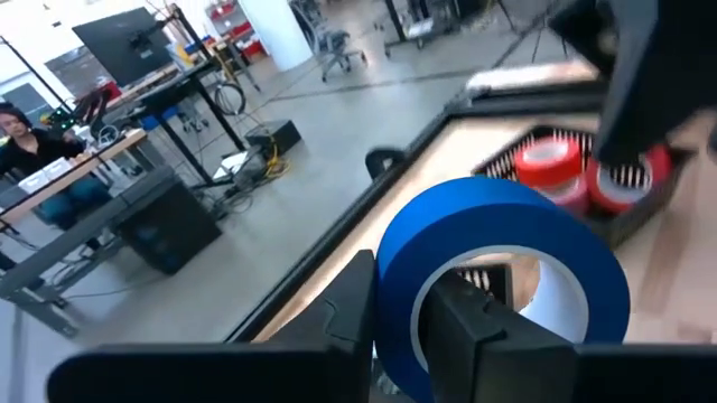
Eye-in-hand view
What's the distance between the gripper's fingertips and the red tape roll located at (549, 161) in centimetres? 30.8 cm
Horizontal and vertical move so the jaws point at the blue tape in centimetres? Right by 1.6 cm, then up by 2.6 cm
